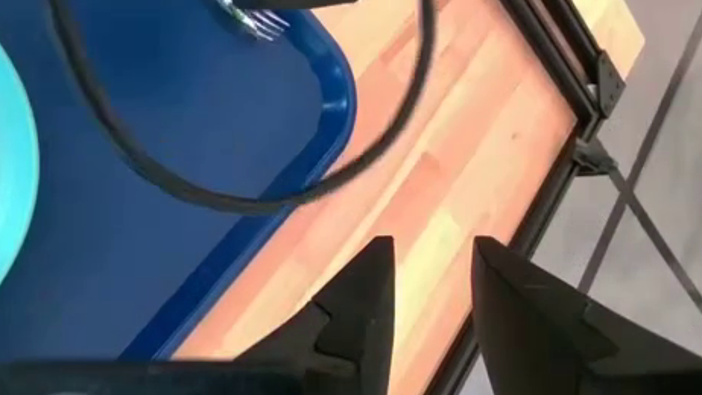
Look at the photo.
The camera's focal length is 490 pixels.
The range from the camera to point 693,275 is 2.28 meters.
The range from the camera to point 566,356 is 0.06 meters.
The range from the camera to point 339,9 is 0.42 meters.
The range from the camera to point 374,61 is 0.43 meters.
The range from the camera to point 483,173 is 0.50 meters.
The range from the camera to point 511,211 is 0.52 meters.
